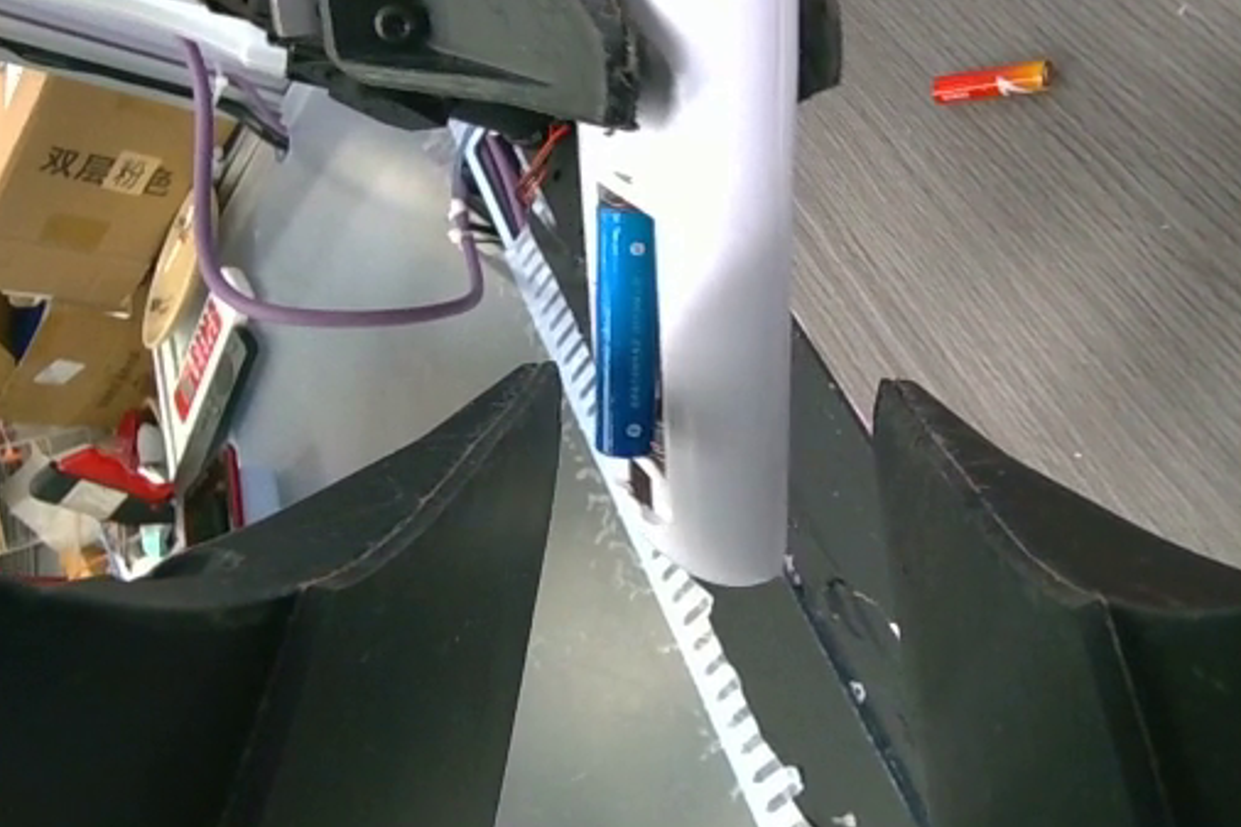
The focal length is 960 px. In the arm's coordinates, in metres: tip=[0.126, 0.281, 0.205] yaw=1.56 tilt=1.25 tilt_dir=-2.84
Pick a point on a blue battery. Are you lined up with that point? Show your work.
Blue battery: at (626, 236)
Where the gripper would land if it went straight down: (714, 387)
Error right in the picture ≈ -0.004 m
Error up in the picture ≈ 0.022 m
Picture right, in the arm's axes = (cos(yaw), sin(yaw)) = (cos(1.56), sin(1.56)) = (0.011, 1.000)
Picture up, in the arm's axes = (-sin(yaw), cos(yaw)) = (-1.000, 0.011)
Move = error right × picture right + error up × picture up = -0.004 × (0.011, 1.000) + 0.022 × (-1.000, 0.011) = (-0.022, -0.004) m
Goal = tip + move = (0.126, 0.281) + (-0.022, -0.004) = (0.104, 0.277) m
Distance to move = √((-0.022)² + (-0.004)²) = 0.022 m
Lined up (within 0.02 m)? 0.022 ≥ 0.02, so no
